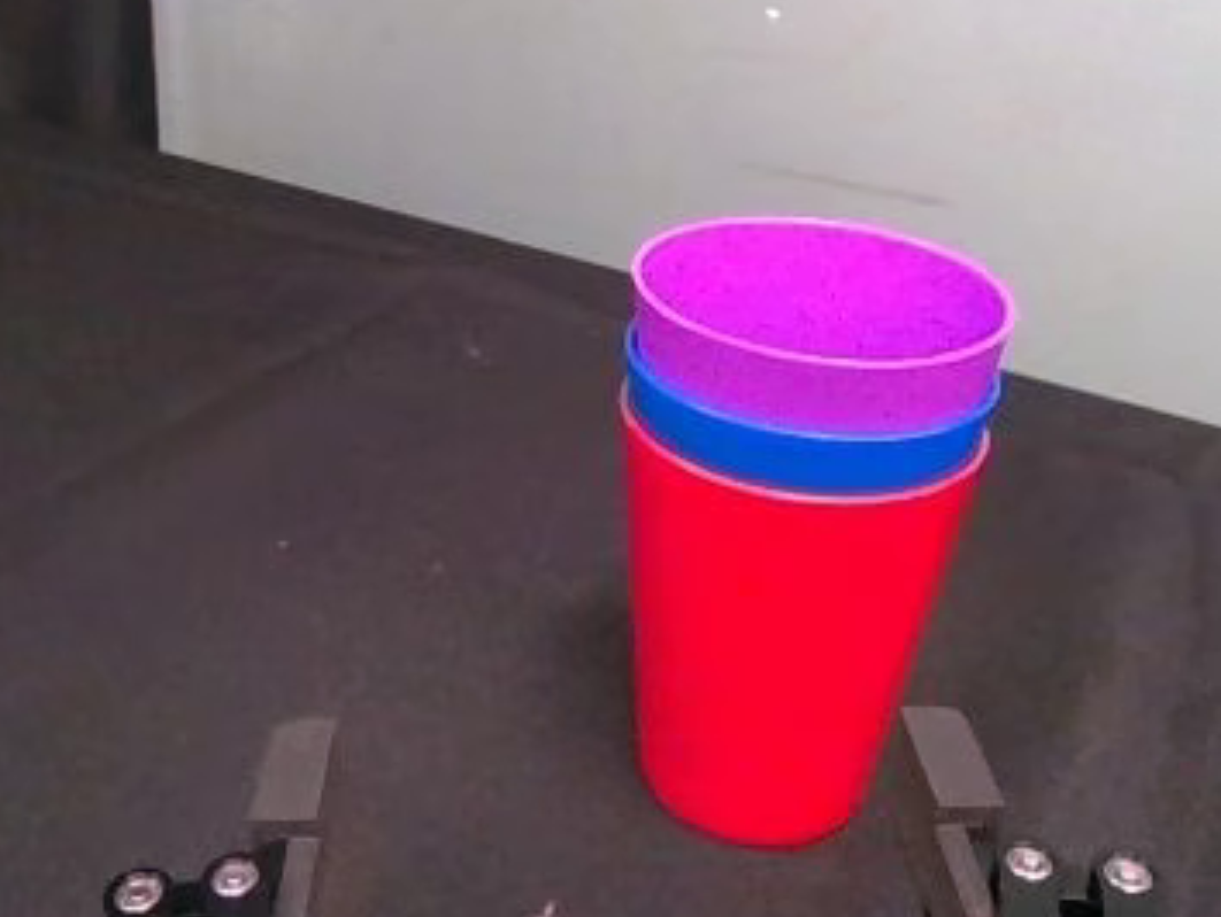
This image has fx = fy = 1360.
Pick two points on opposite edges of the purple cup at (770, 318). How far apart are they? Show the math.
Real size ~ 5.7 cm
Opposite edges: (635, 301), (1001, 347)
Apparent size = sqrt((1001 - 635)**2 + (347 - 301)**2) = 369 px
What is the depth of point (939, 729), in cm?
17.1
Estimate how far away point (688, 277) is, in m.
0.246
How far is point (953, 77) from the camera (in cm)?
70.7
